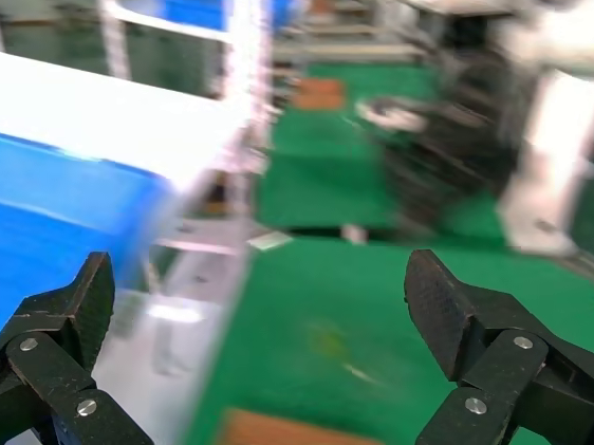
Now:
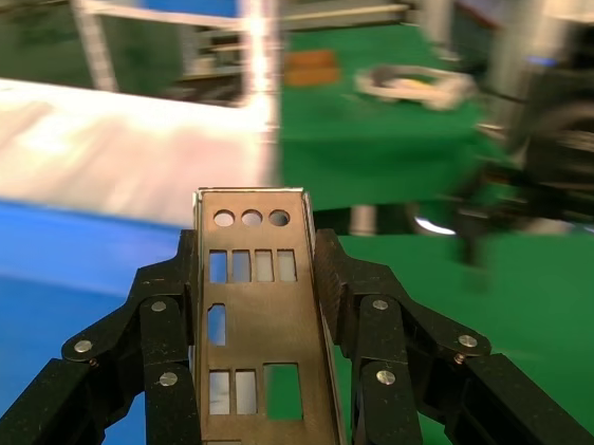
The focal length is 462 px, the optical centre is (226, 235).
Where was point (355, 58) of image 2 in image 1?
[365, 90]
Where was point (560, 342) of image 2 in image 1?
hidden
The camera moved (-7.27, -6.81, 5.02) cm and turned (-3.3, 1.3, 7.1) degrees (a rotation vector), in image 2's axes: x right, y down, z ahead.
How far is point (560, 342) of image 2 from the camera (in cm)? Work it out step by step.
In image 1: hidden, so can't triangulate
Estimated depth ≈ 62.2 cm
